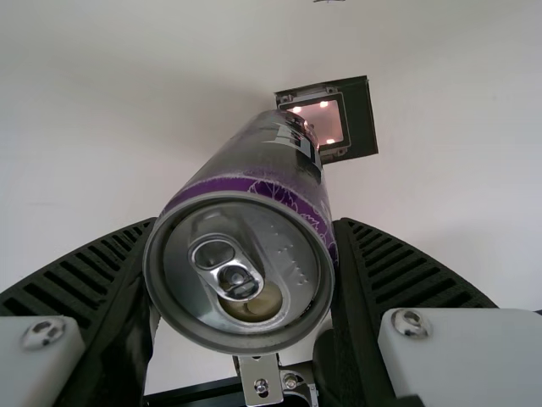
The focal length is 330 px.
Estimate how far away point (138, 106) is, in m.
0.244
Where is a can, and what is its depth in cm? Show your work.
Position in the image: (240, 260)
Endpoints: (145, 253), (330, 221)
Apparent span = sqrt((330 - 145)^2 + (253 - 221)^2) = 188 px
Actual span ≈ 5.4 cm
Distance = focal length * actual span / apparent span = 330 * 5.4 / 188 = 9.5 cm
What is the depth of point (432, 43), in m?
0.241
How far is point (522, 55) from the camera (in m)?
0.244
